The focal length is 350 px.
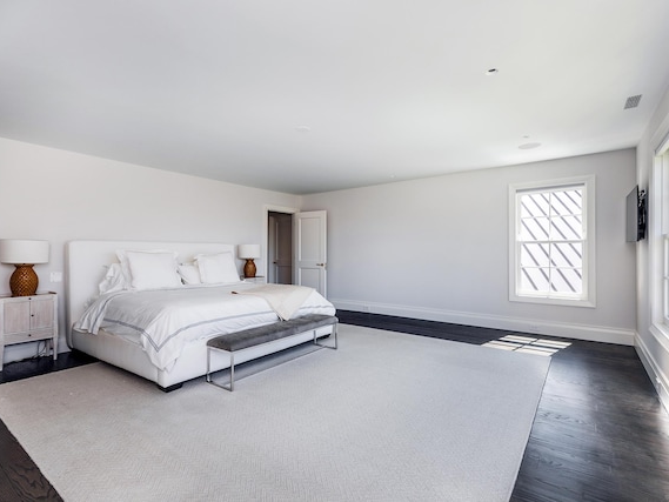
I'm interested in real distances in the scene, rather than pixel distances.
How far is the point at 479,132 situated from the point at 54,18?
138 inches

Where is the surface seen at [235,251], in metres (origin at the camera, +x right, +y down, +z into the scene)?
(-1.78, 0.00, 6.36)

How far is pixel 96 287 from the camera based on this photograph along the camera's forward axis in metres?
4.49

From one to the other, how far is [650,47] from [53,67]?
391 centimetres

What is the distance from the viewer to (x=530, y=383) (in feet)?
10.0

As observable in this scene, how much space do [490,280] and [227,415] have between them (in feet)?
14.0

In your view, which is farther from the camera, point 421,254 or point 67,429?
point 421,254

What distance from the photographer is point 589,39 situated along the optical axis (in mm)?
2030

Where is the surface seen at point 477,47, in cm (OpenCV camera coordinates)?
(90, -127, 213)

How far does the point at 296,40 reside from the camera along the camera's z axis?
6.91ft

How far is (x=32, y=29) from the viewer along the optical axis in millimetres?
2035

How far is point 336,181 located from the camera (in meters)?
6.21

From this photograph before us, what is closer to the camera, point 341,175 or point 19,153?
point 19,153

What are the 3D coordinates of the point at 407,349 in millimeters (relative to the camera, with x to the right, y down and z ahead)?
(885, 1191, 4153)

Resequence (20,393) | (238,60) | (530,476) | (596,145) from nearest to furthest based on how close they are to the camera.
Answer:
(530,476), (238,60), (20,393), (596,145)

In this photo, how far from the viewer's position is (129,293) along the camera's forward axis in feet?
13.1

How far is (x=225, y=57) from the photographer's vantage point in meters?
2.29

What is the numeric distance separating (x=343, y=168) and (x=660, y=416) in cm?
437

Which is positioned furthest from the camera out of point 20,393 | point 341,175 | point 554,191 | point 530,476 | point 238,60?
point 341,175

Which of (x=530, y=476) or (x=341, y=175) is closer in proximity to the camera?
(x=530, y=476)

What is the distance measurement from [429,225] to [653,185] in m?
3.08

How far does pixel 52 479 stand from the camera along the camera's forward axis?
1881 millimetres

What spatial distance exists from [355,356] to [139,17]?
3410mm
